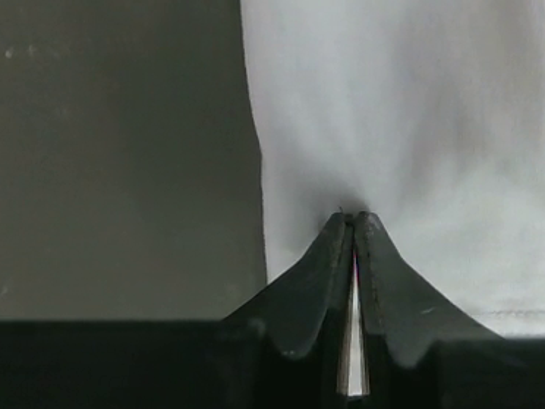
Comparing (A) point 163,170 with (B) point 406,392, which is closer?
(B) point 406,392

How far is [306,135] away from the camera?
13.2cm

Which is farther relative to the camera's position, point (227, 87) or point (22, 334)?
point (227, 87)

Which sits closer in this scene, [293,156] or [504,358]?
[504,358]

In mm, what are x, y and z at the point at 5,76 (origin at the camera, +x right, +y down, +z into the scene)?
(-58, -28, 130)

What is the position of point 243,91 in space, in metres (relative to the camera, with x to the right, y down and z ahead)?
(-0.006, -0.026, 0.133)

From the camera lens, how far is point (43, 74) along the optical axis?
130 mm

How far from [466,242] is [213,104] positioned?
0.073m

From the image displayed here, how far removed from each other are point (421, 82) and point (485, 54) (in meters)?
0.016

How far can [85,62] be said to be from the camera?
0.129 metres

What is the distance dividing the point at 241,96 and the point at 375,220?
43 mm

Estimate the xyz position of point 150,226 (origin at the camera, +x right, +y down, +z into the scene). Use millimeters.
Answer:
(-30, 5, 149)

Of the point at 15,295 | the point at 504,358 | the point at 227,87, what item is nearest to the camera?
the point at 504,358

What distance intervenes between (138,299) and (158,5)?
0.077 m

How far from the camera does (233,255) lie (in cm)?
15.4

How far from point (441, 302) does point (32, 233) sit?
10.4cm

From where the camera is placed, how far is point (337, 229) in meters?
0.130

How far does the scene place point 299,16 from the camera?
0.389 feet

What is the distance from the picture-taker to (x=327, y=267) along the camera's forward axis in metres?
0.105

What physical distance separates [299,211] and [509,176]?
0.052 meters

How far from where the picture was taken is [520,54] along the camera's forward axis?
0.121m

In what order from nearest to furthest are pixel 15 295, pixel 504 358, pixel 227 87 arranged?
pixel 504 358, pixel 227 87, pixel 15 295

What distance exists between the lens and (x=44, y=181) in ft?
0.465
